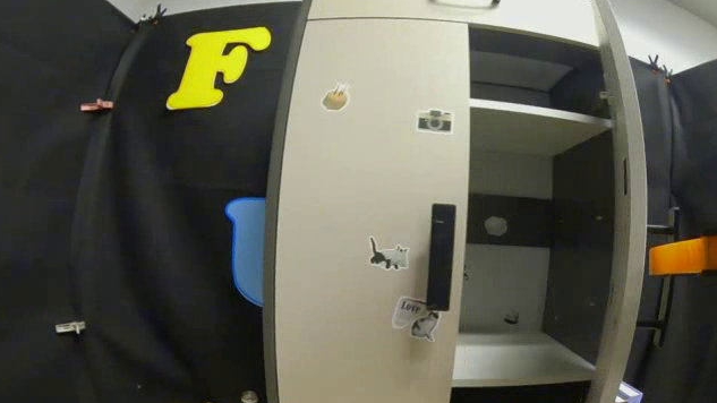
Does the dark vertical handle at 441,255 or pixel 223,127 sit farther from the camera?
The more distant is pixel 223,127.
Estimate how far from the lens the pale shoe cabinet at 393,3 is.
About 519 millimeters.
Report the depth value at pixel 453,224.
About 426 millimeters.
what is distance of pixel 640,231 to the camera
Approximately 348 millimeters.
Is pixel 527,134 at a shallower depth than pixel 219,96? Yes or no?
Yes.
